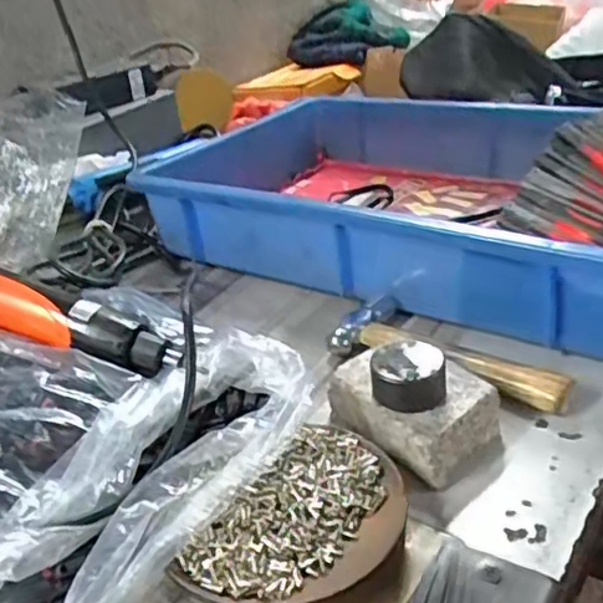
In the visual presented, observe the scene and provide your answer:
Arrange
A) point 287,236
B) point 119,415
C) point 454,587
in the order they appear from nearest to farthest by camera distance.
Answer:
point 454,587
point 119,415
point 287,236

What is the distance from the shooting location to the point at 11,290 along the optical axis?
0.43 metres

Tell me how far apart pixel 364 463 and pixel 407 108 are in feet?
1.56

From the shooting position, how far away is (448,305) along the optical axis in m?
0.50

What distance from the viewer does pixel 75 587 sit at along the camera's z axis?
0.953ft

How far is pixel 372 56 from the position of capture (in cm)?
101.3

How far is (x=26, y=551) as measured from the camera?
0.30 meters

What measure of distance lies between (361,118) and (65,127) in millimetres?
318

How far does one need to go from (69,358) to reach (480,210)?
0.41m

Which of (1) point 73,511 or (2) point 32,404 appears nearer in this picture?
(1) point 73,511

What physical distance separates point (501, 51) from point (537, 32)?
42.0 cm

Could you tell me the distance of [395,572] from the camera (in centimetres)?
32.1

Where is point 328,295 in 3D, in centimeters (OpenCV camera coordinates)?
(2.1, -0.5, 54.6)

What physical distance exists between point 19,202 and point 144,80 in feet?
0.85

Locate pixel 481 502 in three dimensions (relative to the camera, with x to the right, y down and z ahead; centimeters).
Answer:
(8.7, 9.7, 35.4)

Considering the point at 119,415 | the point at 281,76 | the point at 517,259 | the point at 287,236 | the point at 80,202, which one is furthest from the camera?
the point at 281,76

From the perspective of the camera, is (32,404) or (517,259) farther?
(517,259)

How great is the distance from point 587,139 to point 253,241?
0.836 feet

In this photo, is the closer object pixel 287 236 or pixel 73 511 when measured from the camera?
pixel 73 511

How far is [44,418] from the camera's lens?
1.210 ft

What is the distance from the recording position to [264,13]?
103.6cm

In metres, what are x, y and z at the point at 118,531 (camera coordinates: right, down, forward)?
(-0.079, 0.100, 0.312)

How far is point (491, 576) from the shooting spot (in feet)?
0.98
